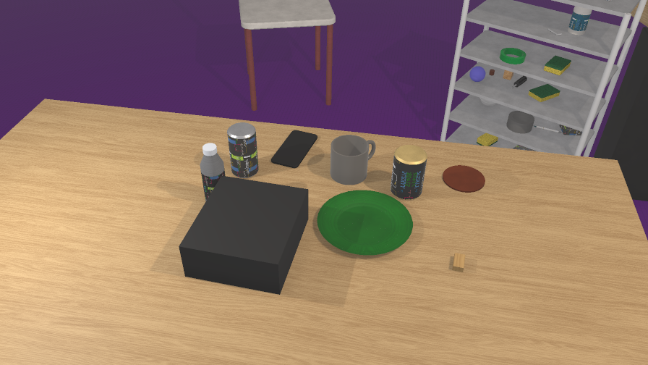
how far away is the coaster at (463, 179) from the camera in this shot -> It's roughly 1.38 meters from the lens.
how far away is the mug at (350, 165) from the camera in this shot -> It's roughly 1.32 meters from the lens.
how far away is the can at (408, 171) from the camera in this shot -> It's roughly 1.27 meters from the lens.
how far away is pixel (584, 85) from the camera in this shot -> It's roughly 2.14 meters from the lens.
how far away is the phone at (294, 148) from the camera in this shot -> It's roughly 1.46 meters from the lens.
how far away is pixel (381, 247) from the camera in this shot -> It's roughly 1.18 meters from the lens.
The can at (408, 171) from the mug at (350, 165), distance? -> Close to 0.14 meters.
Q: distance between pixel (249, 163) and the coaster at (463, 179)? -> roughly 0.52 meters
